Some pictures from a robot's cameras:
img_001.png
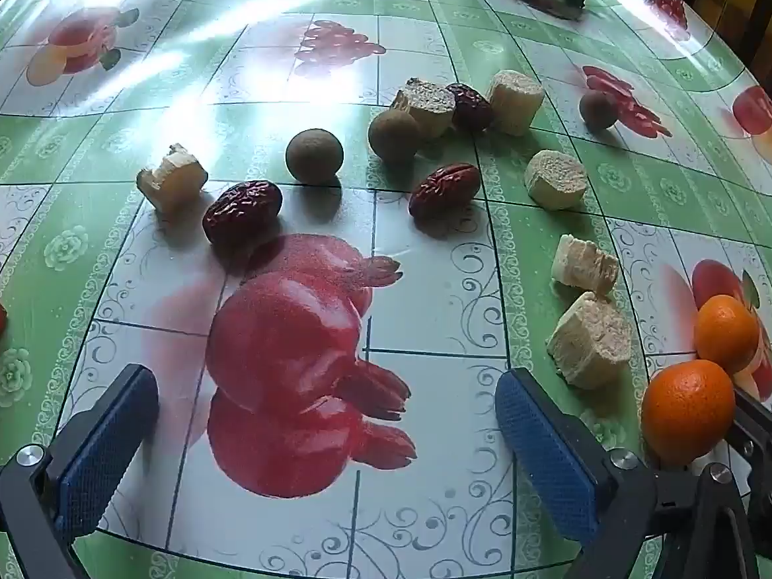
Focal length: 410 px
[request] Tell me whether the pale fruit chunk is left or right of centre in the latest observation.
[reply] right
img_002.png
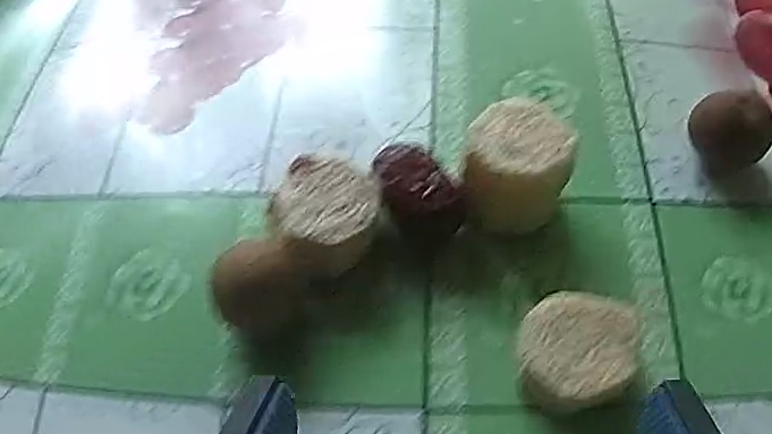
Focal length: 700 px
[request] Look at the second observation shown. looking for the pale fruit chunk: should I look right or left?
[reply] right
